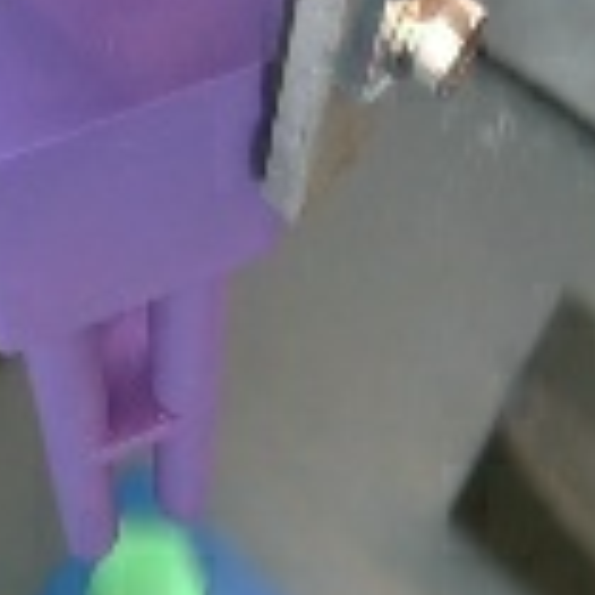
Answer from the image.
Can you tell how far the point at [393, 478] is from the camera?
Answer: Looks like 46.7 centimeters.
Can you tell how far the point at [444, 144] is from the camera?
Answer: Looks like 56.8 centimeters.
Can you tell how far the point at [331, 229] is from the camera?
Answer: Looks like 52.5 centimeters.
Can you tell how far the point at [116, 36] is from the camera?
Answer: Looks like 14.5 centimeters.
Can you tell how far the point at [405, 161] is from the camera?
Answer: Looks like 55.6 centimeters.
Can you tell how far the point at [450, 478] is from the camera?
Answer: Looks like 47.3 centimeters.
